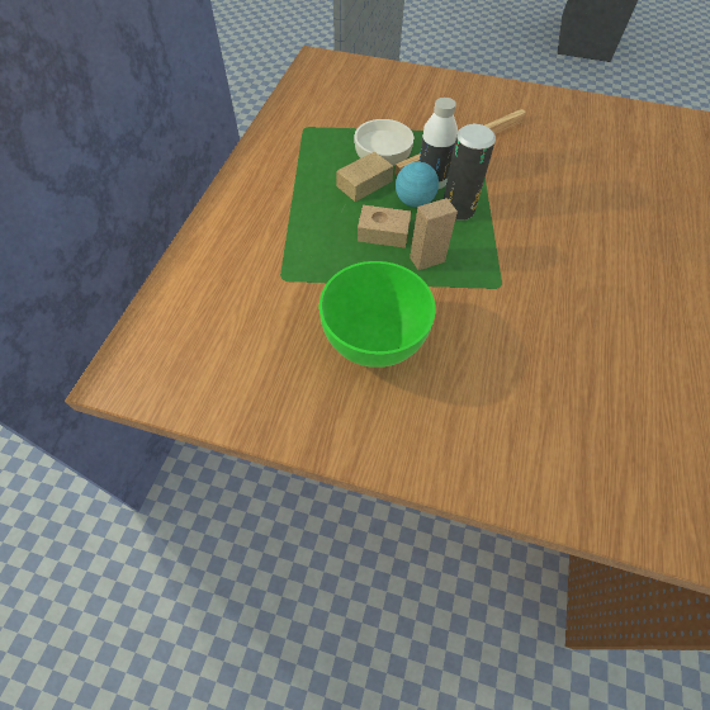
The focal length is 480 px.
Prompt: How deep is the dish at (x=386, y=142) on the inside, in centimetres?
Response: 2 centimetres

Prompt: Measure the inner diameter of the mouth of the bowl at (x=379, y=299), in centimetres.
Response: 13 centimetres

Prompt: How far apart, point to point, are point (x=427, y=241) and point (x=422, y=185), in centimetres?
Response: 12 centimetres

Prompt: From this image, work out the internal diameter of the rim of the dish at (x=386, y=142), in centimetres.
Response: 9 centimetres

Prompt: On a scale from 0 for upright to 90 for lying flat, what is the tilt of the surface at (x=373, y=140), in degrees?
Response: 90 deg

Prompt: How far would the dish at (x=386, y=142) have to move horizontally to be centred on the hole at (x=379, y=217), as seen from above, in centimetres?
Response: 20 centimetres

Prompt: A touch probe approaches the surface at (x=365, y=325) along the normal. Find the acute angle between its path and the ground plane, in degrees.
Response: 89 deg

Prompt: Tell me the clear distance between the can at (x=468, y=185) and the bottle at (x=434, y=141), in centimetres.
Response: 3 centimetres

